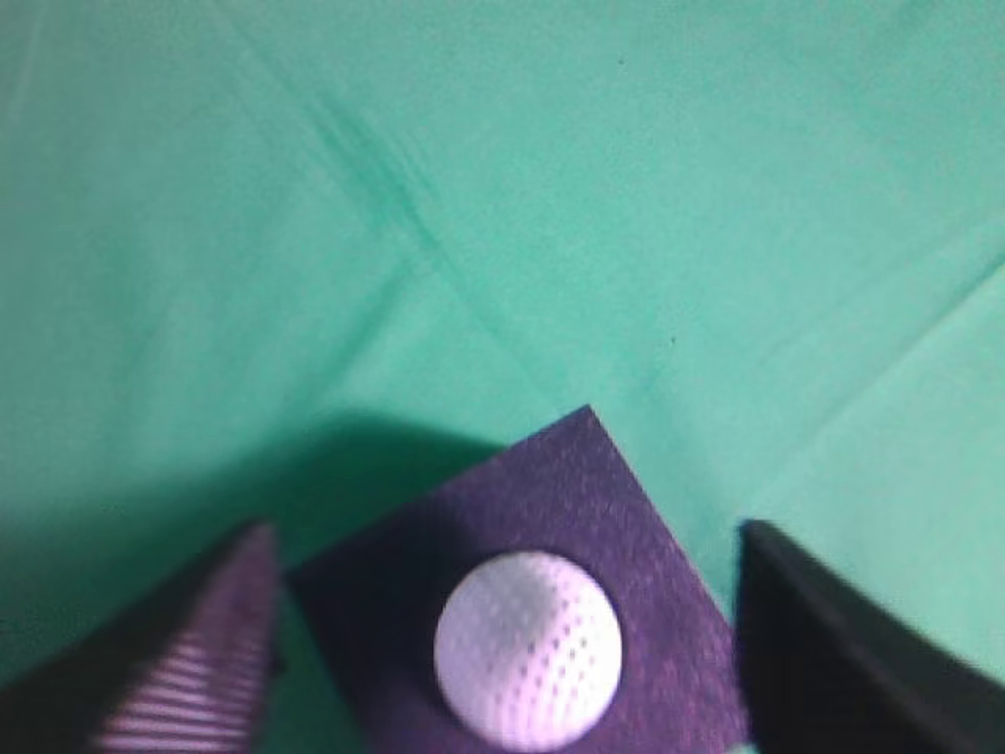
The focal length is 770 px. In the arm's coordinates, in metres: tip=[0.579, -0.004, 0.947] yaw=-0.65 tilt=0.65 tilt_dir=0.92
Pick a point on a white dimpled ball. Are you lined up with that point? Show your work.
White dimpled ball: pixel (528, 632)
Where the gripper would land, going straight down: (494, 514)
Gap right in the picture ≈ 0.007 m
Gap up in the picture ≈ -0.024 m
Picture right, in the arm's axes = (cos(yaw), sin(yaw)) = (cos(-0.65), sin(-0.65)) = (0.796, -0.605)
Picture up, in the arm's axes = (-sin(yaw), cos(yaw)) = (0.605, 0.796)
Move = gap right · picture right + gap up · picture up = 0.007 · (0.796, -0.605) + (-0.024) · (0.605, 0.796) = (-0.009, -0.023) m
Target = tip + move = (0.579, -0.004) + (-0.009, -0.023) = (0.570, -0.027) m
Distance to move = √((-0.009)² + (-0.023)²) = 0.025 m
Lined up (within 0.02 m)? 0.025 ≥ 0.02, so no
